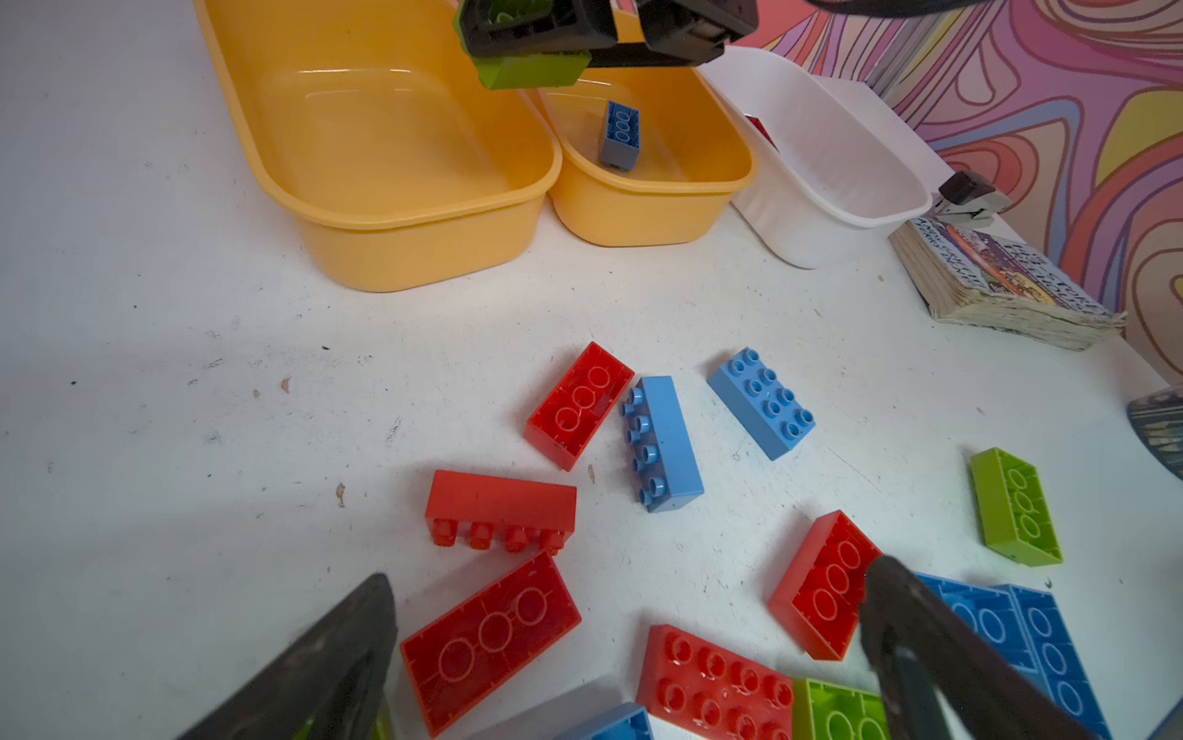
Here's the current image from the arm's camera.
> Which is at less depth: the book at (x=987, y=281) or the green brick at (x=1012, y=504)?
the green brick
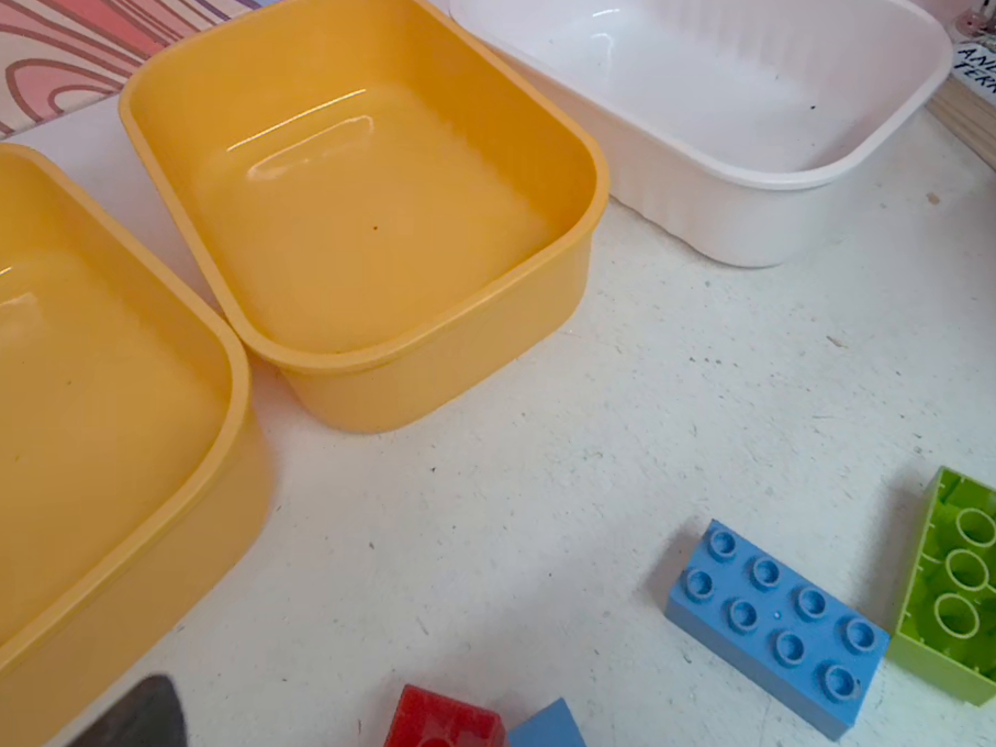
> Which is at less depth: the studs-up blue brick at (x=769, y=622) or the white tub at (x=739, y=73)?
the studs-up blue brick
